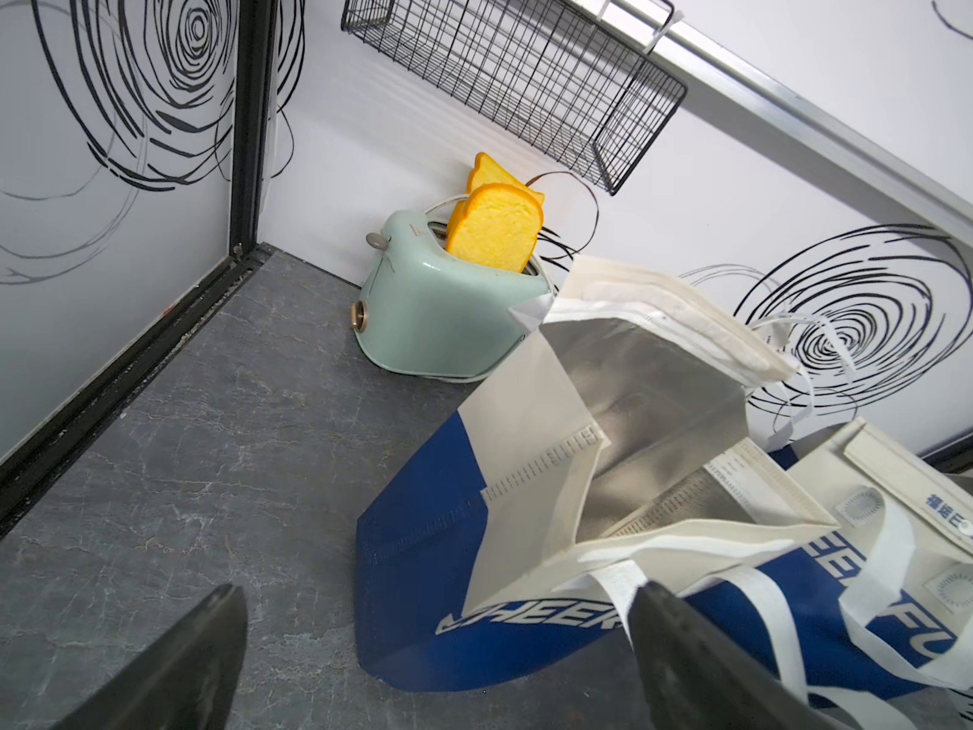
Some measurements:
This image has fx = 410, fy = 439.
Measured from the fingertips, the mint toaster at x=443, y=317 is 0.400 metres away.
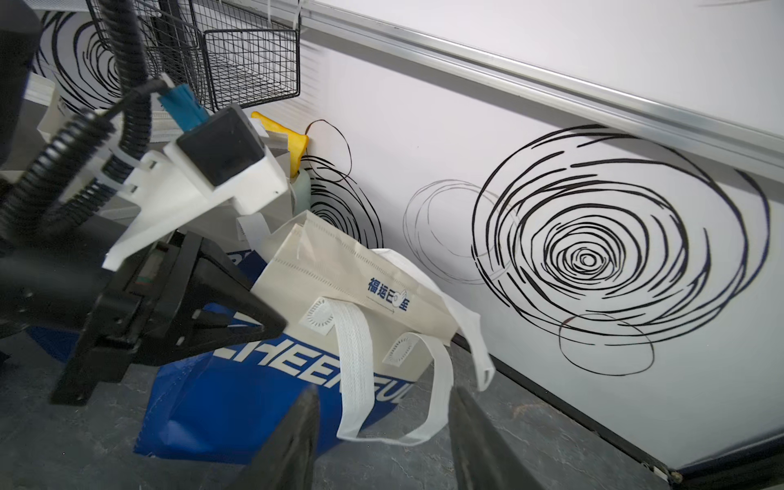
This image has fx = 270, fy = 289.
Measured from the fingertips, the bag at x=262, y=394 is 0.193 metres away.
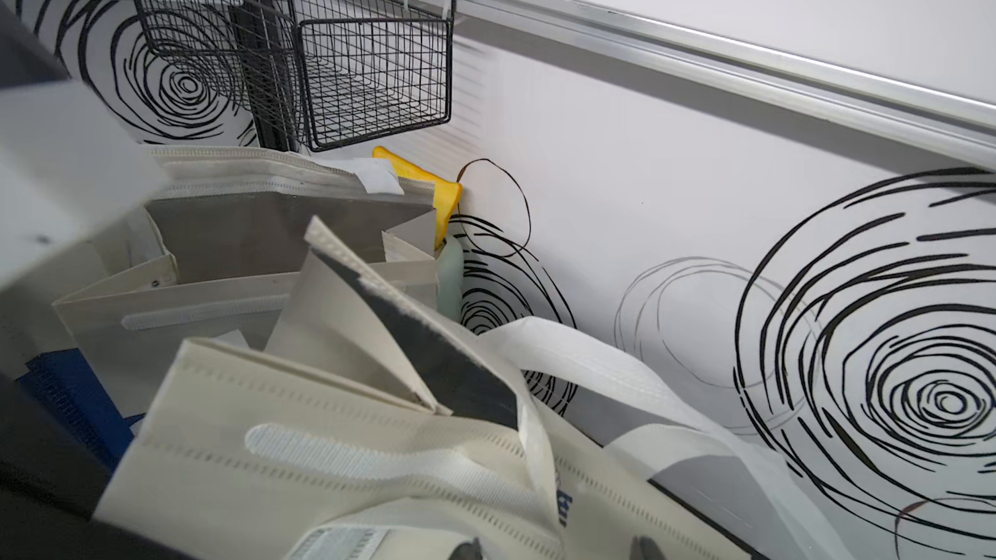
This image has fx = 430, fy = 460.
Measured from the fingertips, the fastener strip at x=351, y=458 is 0.062 metres away.
